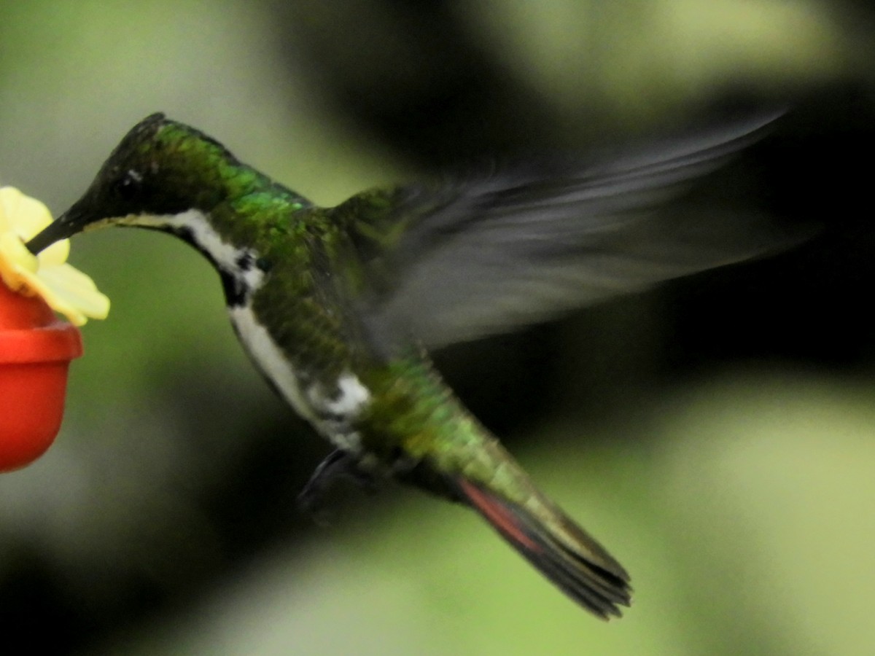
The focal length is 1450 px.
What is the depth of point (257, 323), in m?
0.212
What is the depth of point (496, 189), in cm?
18.9
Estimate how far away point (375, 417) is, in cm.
22.1
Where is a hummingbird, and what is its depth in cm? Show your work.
Pixel: (421, 297)
Endpoints: (39, 235), (774, 245)
Span in the image = sqrt((774 - 39)^2 + (245 - 235)^2) = 735 px
True span ≈ 10.4 cm
Distance from the camera = focal length * true span / span in the image = 1450 * 10.4 / 735 = 20.5 cm
